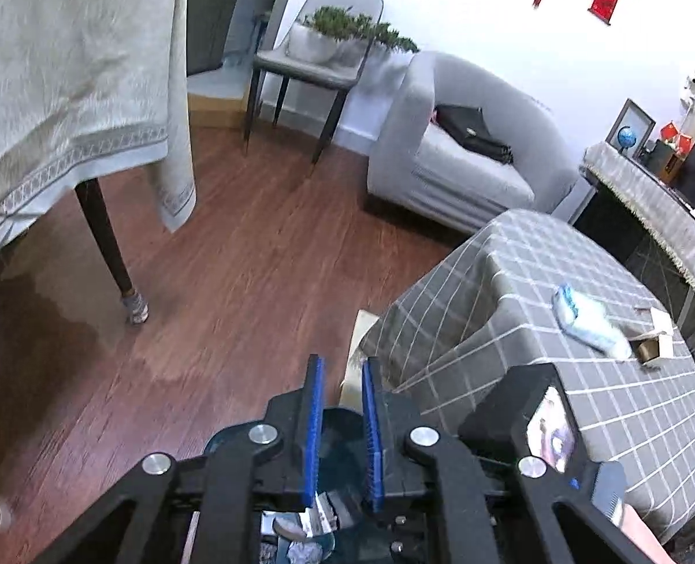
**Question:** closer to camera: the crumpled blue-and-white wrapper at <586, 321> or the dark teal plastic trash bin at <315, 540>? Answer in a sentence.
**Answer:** The crumpled blue-and-white wrapper is closer.

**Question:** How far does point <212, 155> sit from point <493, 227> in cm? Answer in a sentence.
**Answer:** The distance is about 124.8 cm.

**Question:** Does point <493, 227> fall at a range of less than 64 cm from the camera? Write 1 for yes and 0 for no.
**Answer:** 1

